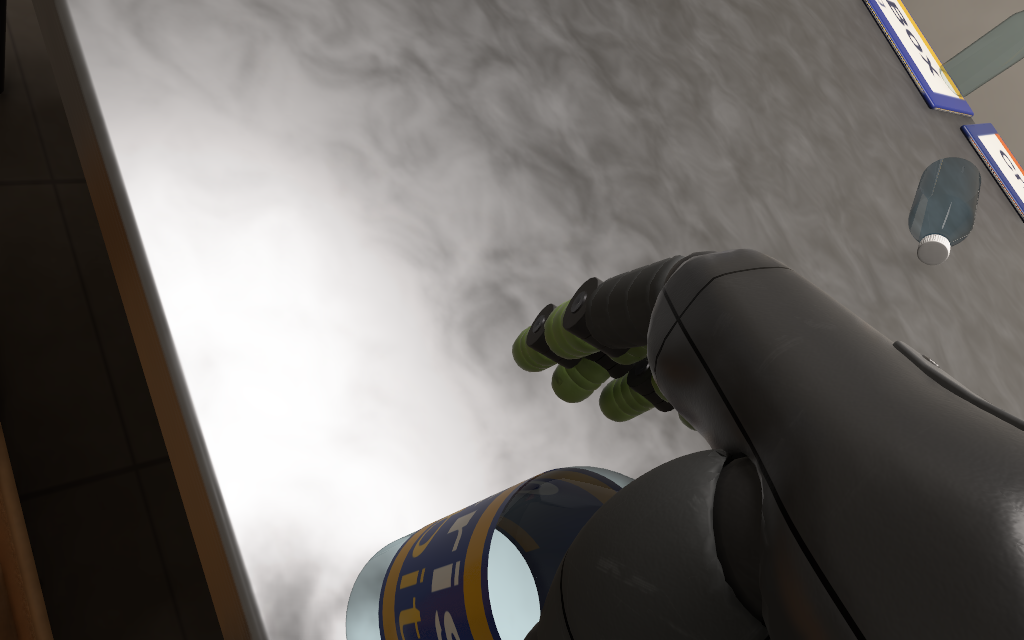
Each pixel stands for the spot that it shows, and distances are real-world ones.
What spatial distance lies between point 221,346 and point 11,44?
1102 mm

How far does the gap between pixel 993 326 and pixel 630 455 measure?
65.7 centimetres

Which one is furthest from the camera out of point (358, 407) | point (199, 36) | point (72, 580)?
point (72, 580)

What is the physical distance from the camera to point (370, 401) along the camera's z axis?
36.0 centimetres

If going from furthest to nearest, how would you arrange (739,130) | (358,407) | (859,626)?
(739,130), (358,407), (859,626)

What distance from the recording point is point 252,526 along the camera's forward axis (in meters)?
0.30

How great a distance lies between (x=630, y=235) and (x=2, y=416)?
0.82 meters

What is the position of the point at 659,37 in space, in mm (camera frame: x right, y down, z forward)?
(147, -281, 712)

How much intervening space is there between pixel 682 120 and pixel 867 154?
0.35m

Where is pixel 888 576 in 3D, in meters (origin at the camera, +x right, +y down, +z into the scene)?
(0.037, 0.025, 0.071)

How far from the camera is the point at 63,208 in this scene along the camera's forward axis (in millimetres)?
1043

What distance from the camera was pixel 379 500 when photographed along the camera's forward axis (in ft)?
1.11

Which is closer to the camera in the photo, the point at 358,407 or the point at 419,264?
the point at 358,407

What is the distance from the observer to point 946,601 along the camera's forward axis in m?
0.07

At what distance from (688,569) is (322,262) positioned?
320mm

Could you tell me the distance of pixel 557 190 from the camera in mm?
516

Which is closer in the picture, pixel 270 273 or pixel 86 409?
pixel 270 273

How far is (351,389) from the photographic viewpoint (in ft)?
1.17

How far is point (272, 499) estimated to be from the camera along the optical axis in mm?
313

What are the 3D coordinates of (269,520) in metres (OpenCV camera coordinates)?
(-0.105, 0.086, 0.308)

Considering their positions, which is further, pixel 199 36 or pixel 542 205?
pixel 542 205

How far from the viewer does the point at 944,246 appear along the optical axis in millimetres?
757

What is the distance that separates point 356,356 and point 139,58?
0.19 m
